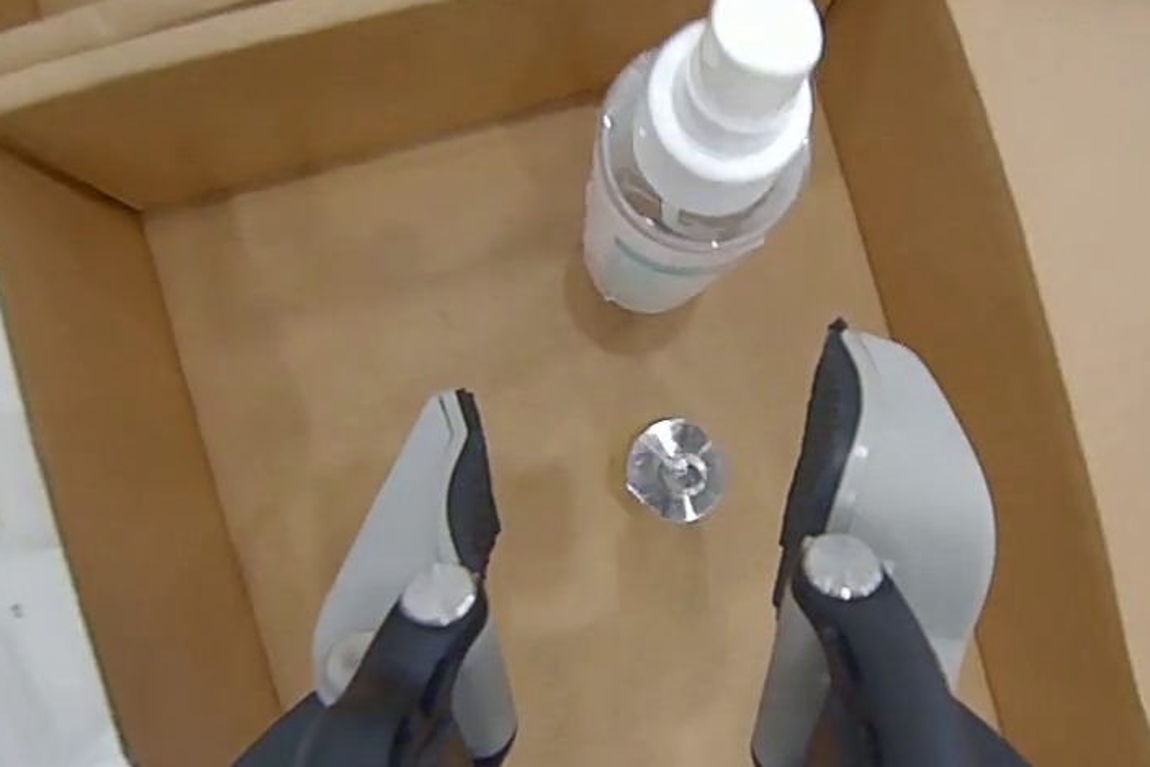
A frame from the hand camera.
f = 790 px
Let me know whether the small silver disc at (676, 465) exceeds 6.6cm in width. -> nope
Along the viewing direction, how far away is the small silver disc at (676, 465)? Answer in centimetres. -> approx. 23.2cm
